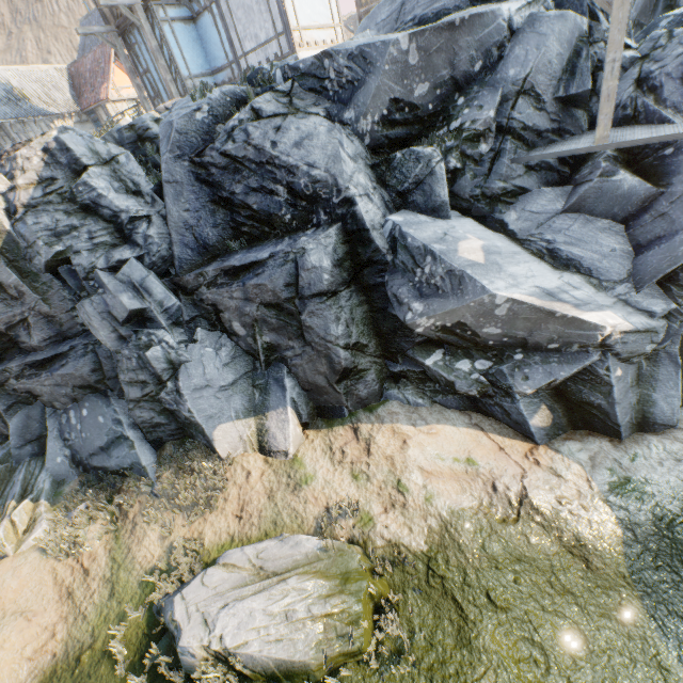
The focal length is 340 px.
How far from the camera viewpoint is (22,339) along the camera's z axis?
353 inches

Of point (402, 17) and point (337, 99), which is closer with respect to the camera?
point (337, 99)

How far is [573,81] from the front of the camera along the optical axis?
8.11 metres

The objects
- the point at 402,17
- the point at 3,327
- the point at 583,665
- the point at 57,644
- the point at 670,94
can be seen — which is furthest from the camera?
the point at 402,17

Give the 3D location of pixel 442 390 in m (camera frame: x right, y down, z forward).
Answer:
(2.74, 1.32, 9.27)

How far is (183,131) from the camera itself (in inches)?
329

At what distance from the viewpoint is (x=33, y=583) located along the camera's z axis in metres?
7.33

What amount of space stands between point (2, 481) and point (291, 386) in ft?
27.7

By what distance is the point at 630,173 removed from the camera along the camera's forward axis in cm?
785

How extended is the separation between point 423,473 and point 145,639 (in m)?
6.22

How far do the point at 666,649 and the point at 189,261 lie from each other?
11.9 meters

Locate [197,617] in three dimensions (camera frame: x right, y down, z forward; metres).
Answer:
(-2.57, 4.94, 6.11)

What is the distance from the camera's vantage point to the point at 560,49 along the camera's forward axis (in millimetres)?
7922

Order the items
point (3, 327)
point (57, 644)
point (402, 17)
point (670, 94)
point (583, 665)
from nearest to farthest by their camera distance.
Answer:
point (583, 665)
point (57, 644)
point (670, 94)
point (3, 327)
point (402, 17)

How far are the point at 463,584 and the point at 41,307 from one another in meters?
11.4

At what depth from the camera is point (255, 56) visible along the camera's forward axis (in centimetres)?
1288

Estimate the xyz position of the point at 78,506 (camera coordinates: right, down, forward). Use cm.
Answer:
(-664, 416, 862)

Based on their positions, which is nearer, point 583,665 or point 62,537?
point 583,665

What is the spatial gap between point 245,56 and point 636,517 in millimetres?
18419

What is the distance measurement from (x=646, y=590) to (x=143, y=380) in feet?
37.0

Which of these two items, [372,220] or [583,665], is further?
[372,220]

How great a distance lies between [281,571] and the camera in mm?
6562

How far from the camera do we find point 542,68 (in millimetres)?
7930
